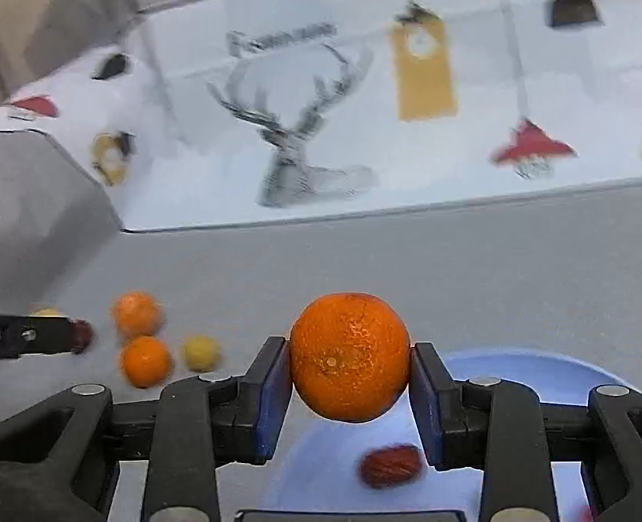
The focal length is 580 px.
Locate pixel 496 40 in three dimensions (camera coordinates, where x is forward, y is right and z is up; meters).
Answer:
(0.539, 0.177, 0.222)

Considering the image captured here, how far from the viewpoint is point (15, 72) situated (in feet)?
3.237

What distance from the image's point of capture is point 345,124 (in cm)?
60.2

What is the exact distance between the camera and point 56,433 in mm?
84

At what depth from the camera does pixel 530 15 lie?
52.3cm

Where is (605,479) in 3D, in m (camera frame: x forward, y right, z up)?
(0.074, 0.041, -0.033)

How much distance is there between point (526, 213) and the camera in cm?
45.9

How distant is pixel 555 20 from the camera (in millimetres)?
514

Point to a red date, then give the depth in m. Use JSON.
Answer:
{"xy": [392, 467], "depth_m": 0.277}

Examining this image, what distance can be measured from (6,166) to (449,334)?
0.426 meters

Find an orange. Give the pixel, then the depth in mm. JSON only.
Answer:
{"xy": [349, 355], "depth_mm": 133}

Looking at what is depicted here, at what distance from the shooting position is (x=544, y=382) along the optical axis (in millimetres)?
290

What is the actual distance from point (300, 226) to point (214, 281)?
99 mm

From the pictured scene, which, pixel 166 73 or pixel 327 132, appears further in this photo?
pixel 166 73

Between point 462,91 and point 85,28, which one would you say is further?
point 85,28

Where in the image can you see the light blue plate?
(520, 374)

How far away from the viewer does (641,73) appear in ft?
1.598

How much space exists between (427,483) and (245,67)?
0.516m

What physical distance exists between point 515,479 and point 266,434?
4.9 cm

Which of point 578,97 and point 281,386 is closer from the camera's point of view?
point 281,386
